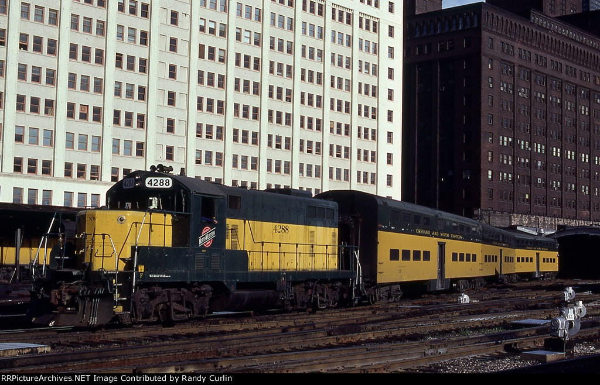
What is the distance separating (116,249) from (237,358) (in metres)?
6.45

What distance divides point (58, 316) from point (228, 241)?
5762 mm

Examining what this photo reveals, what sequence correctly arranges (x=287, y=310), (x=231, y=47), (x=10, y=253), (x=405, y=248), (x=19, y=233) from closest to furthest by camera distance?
(x=287, y=310) < (x=405, y=248) < (x=19, y=233) < (x=10, y=253) < (x=231, y=47)

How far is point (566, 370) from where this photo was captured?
13664 mm

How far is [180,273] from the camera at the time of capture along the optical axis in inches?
778

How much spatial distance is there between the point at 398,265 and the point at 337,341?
1341cm

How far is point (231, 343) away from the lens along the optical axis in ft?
54.3

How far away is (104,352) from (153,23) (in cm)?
5794

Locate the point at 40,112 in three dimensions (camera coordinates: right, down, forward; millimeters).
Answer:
(-22768, -7008, 61688)

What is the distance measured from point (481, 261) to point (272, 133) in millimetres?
38960

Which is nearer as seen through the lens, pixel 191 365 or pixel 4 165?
pixel 191 365

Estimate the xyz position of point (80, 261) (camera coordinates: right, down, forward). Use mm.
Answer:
(-6014, 1903, 19297)

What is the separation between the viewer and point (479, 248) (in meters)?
43.1

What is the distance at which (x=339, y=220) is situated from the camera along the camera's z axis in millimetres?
28625

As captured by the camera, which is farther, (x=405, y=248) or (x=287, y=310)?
(x=405, y=248)

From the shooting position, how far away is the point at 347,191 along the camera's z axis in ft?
95.0

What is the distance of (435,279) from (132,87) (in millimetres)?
41706

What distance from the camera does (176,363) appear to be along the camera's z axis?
44.1 ft

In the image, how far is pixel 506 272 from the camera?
5259cm

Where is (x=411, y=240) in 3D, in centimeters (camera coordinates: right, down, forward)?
(503, 218, 3172)

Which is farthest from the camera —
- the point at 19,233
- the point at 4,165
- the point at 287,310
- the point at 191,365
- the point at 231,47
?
the point at 231,47

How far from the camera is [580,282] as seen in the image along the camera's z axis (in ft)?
209

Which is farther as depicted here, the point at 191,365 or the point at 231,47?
the point at 231,47
